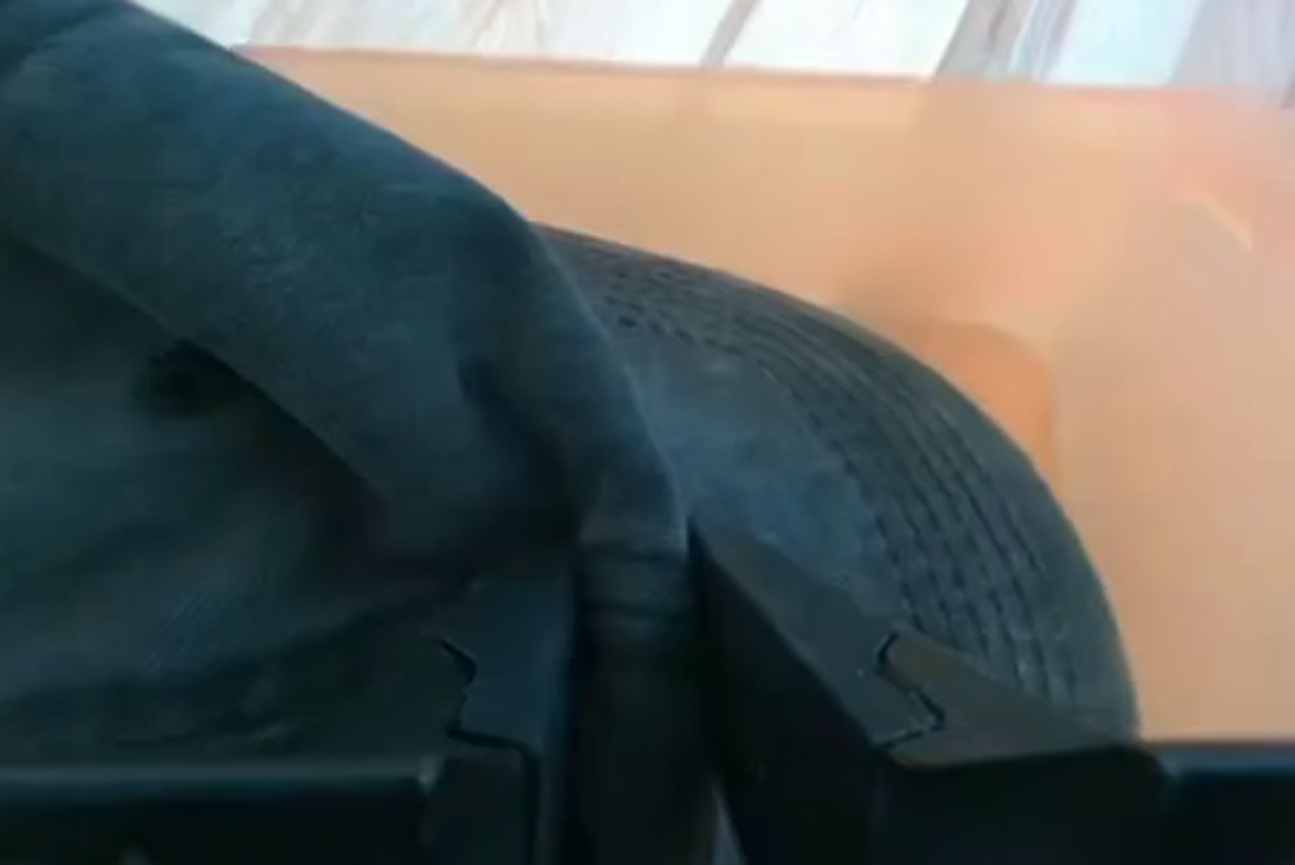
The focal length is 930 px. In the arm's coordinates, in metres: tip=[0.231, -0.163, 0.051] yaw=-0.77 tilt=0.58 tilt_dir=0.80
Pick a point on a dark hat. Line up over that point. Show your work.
Dark hat: pixel (127, 400)
Spot straight below the gripper: (621, 542)
Error right in the picture ≈ -0.061 m
Error up in the picture ≈ 0.018 m
Picture right, in the arm's axes = (cos(yaw), sin(yaw)) = (cos(-0.77), sin(-0.77)) = (0.718, -0.696)
Picture up, in the arm's axes = (-sin(yaw), cos(yaw)) = (0.696, 0.718)
Move = error right · picture right + error up · picture up = -0.061 · (0.718, -0.696) + 0.018 · (0.696, 0.718) = (-0.031, 0.055) m
Goal = tip + move = (0.231, -0.163) + (-0.031, 0.055) = (0.200, -0.108) m
Length of the move = √((-0.031)² + 0.055²) = 0.063 m
Lined up to begin with (within 0.02 m)? 0.063 ≥ 0.02, so no
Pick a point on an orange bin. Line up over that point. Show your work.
Orange bin: pixel (1218, 429)
Spot straight below the gripper: (621, 542)
Error right in the picture ≈ 0.127 m
Error up in the picture ≈ 0.027 m
Picture right, in the arm's axes = (cos(yaw), sin(yaw)) = (cos(-0.77), sin(-0.77)) = (0.718, -0.696)
Picture up, in the arm's axes = (-sin(yaw), cos(yaw)) = (0.696, 0.718)
Move = error right · picture right + error up · picture up = 0.127 · (0.718, -0.696) + 0.027 · (0.696, 0.718) = (0.110, -0.069) m
Goal = tip + move = (0.231, -0.163) + (0.110, -0.069) = (0.341, -0.232) m
Length of the move = √(0.110² + (-0.069)²) = 0.130 m
Lined up to begin with (within 0.02 m)? 0.130 ≥ 0.02, so no
